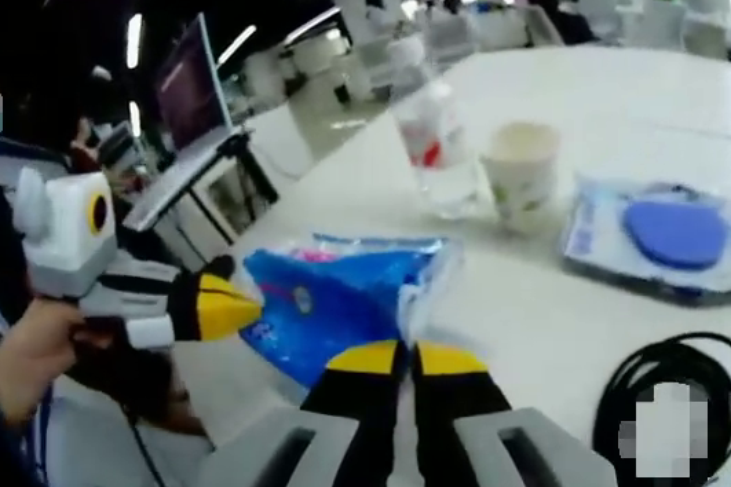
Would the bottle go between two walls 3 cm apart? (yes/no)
no
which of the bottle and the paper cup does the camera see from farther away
the bottle
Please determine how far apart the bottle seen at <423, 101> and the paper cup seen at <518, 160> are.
~9.0 cm
